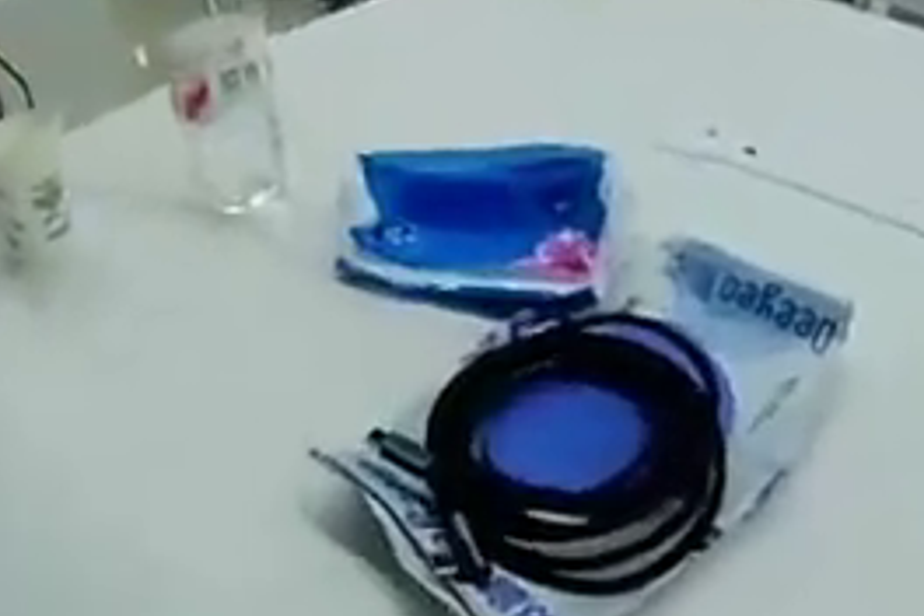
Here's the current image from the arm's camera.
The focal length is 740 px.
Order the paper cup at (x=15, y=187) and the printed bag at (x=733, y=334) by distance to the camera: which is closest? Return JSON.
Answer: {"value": "printed bag"}
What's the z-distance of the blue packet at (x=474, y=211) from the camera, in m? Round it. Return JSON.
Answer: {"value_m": 0.36}
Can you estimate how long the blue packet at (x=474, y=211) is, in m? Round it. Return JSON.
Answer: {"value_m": 0.13}
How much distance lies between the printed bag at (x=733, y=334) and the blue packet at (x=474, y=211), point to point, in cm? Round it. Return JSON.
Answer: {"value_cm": 14}
